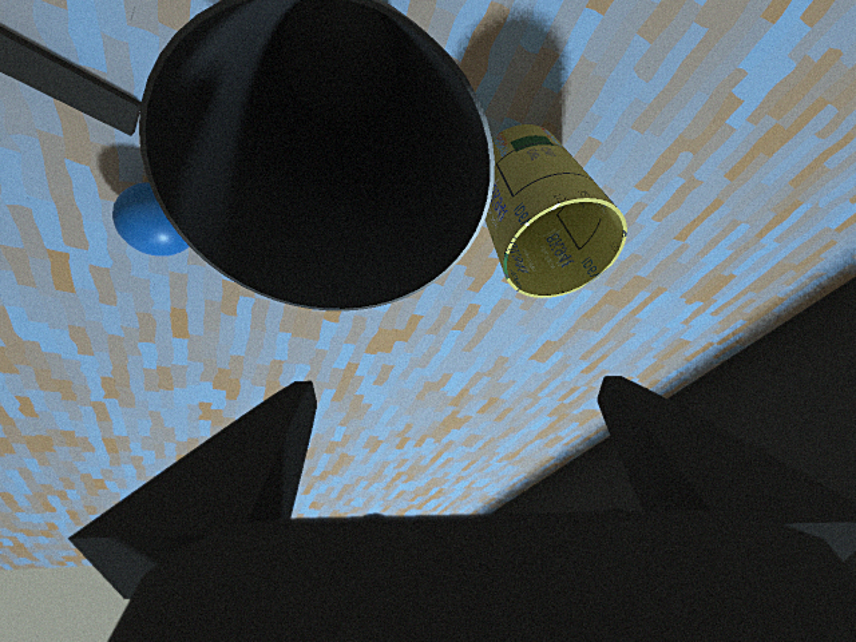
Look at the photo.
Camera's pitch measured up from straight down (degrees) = 49
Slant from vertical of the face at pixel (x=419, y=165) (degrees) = 8
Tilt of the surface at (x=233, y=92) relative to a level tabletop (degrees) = 82
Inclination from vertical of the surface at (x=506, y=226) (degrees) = 1
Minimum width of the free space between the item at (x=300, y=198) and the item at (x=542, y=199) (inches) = 1.9
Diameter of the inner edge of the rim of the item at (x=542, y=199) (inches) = 2.2
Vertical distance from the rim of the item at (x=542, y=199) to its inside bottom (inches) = 3.1
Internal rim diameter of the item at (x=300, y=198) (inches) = 3.4
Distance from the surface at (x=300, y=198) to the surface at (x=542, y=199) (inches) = 4.2
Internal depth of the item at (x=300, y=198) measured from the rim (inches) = 4.7
